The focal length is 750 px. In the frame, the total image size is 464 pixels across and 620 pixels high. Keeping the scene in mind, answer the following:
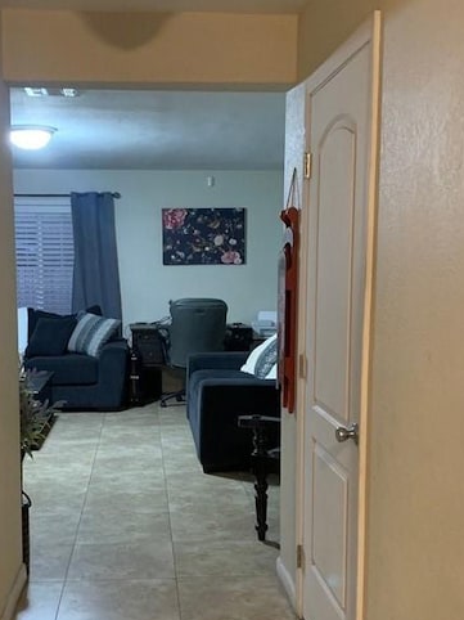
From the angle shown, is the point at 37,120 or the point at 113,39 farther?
the point at 37,120

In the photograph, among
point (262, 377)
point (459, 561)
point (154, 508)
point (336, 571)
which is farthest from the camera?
point (262, 377)

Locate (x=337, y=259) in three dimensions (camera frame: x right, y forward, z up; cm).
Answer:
(32, 233, 15)

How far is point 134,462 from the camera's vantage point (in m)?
5.09

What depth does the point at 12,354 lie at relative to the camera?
9.64 ft

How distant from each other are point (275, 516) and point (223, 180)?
15.2 ft

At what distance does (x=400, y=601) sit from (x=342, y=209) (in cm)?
112

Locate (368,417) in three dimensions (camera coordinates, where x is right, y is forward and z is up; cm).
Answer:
(36, 201, -29)

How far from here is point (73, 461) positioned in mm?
5113

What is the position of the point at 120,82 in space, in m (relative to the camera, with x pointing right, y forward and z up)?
(-0.42, 2.83, 0.84)

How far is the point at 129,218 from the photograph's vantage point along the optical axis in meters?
7.84

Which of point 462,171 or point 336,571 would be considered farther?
point 336,571

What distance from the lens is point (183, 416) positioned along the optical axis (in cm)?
666

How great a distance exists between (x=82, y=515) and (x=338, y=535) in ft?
6.86

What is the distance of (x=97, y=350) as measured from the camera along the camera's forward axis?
6.83 m

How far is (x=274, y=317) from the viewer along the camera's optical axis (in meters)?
7.85

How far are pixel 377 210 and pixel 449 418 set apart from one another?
667 mm

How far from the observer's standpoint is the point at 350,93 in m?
2.21

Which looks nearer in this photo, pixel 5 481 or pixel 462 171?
pixel 462 171

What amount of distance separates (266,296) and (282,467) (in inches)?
195

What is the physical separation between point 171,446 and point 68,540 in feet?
6.45

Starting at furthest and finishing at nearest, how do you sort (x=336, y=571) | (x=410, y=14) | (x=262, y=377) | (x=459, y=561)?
(x=262, y=377), (x=336, y=571), (x=410, y=14), (x=459, y=561)

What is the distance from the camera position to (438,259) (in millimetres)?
1560
